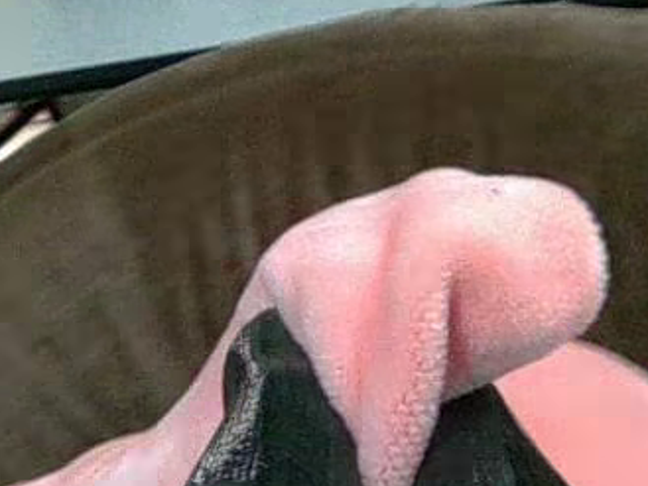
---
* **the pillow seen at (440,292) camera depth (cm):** 7
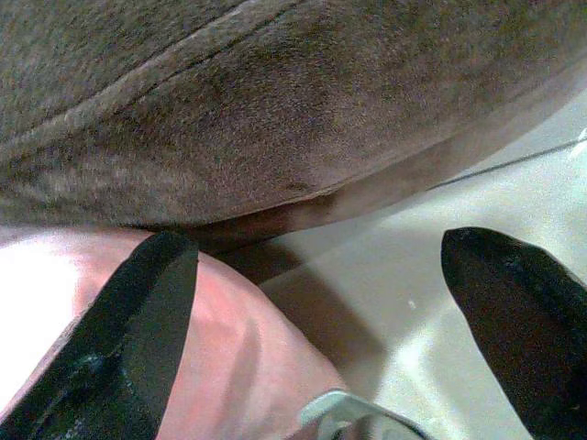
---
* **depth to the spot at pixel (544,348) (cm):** 7
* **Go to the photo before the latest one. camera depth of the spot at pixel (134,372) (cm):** 60
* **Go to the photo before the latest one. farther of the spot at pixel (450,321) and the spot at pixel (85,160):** spot at pixel (85,160)
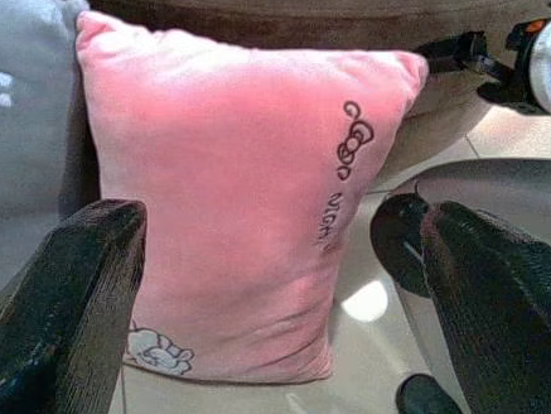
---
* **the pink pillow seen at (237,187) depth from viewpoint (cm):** 39
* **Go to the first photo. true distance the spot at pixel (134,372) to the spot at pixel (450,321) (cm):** 56
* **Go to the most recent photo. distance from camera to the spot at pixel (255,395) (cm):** 61
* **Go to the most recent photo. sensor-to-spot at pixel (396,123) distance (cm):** 40
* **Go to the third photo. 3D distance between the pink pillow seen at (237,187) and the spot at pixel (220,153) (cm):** 3
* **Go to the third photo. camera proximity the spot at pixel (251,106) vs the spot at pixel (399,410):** spot at pixel (251,106)
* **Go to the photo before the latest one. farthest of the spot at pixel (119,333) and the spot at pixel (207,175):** spot at pixel (207,175)
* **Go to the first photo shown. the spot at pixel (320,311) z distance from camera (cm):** 7
